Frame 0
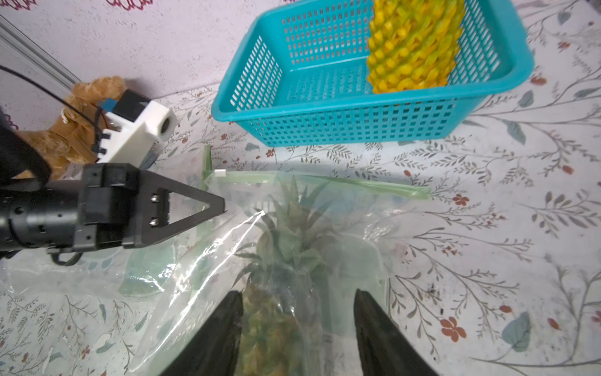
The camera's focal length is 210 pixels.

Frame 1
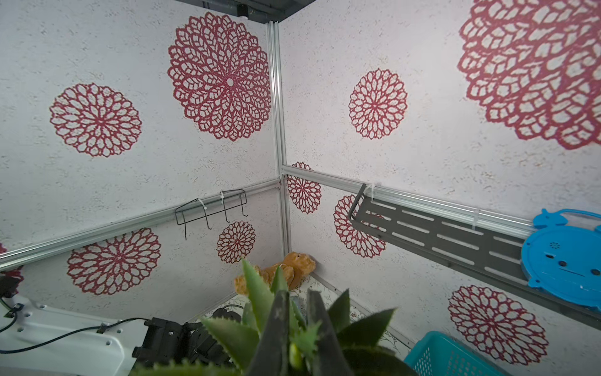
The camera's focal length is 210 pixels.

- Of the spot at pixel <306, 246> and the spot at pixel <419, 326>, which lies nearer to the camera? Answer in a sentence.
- The spot at pixel <419, 326> is nearer the lens.
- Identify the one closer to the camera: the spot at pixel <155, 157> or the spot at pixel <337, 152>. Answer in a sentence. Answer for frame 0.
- The spot at pixel <337, 152> is closer.
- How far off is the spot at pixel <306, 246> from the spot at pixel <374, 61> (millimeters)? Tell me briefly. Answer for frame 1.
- Approximately 723 millimetres.
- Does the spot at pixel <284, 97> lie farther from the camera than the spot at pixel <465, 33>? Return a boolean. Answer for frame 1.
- True
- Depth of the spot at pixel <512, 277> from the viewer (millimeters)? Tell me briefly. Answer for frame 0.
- Roughly 204 millimetres.
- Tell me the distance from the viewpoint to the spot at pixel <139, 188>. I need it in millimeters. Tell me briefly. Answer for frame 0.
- Estimated at 189 millimetres.
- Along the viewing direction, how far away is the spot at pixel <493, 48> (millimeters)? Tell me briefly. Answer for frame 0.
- Close to 218 millimetres.
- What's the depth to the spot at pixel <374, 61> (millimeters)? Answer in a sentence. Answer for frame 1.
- The camera is 551 millimetres from the spot at pixel <374, 61>.
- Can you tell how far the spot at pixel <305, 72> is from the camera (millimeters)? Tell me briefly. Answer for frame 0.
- Depth: 445 millimetres.
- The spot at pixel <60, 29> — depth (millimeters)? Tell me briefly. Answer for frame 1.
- Around 464 millimetres.
